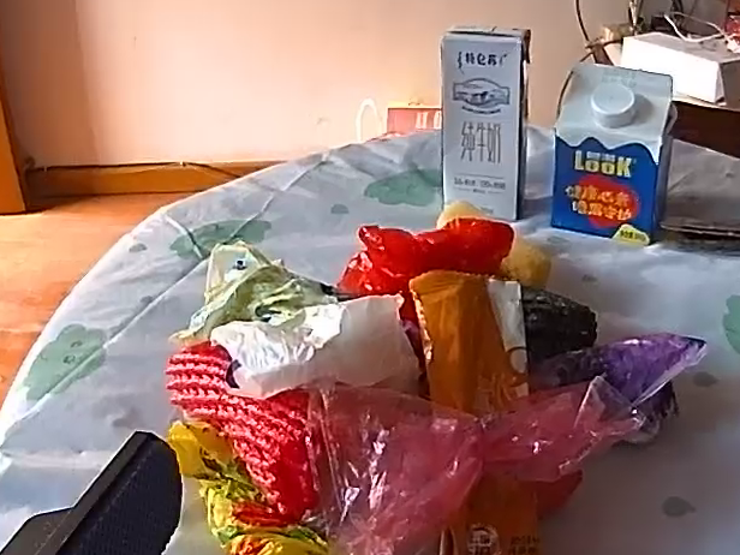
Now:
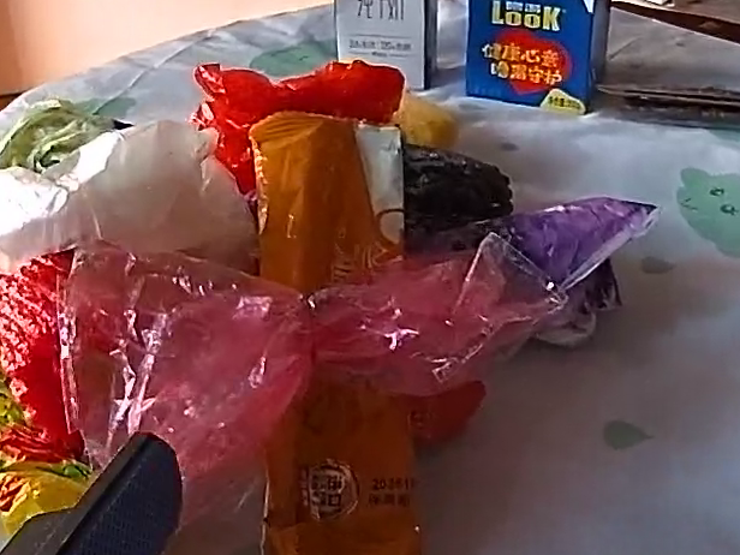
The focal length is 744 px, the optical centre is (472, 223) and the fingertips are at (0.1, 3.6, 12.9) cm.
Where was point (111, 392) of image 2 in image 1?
[337, 481]
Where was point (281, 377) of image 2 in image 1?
[464, 473]
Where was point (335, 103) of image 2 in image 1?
[462, 256]
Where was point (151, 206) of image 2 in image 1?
[367, 356]
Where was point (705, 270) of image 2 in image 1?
out of view
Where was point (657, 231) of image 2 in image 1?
[707, 357]
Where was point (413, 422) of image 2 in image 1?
[537, 499]
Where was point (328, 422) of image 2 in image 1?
[481, 499]
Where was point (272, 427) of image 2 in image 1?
[457, 505]
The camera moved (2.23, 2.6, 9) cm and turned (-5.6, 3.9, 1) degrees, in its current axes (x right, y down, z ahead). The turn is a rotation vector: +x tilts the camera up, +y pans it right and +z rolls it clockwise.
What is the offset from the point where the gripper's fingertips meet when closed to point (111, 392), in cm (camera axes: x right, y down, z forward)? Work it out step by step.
Same point in image 1: (337, 481)
Lens distortion: too large to triangulate
Depth ≈ 14.6 cm
Right of the camera ≈ -7.9 cm
Down from the camera ≈ 3.7 cm
Offset = (right, down, depth) - fingertips = (-7.9, 3.7, 14.6) - (0.1, 3.6, 12.9) = (-8.0, 0.1, 1.7) cm
Between the fingers? no
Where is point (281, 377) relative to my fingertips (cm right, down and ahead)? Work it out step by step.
Same point in image 1: (464, 473)
Lens distortion: small
Without the rotation = (464, 473) rotated by (5.6, -3.9, -1) degrees = (418, 395)
Disparity in x = 418 - 281 = 137 px
Pixels from centre = 418 - 472 = -54 px
Depth = (focal length × move right - pixels from centre × move ahead) / disparity = (744 × 2.23 - (-54) × 9) / 137 = (1659.12 - (-486)) / 137 = 2145.12 / 137 = 15.7 cm
Right of the camera ≈ -4.2 cm
Down from the camera ≈ 3.4 cm
Offset = (right, down, depth) - fingertips = (-4.2, 3.4, 15.7) - (0.1, 3.6, 12.9) = (-4.3, -0.2, 2.8) cm
Between the fingers? no
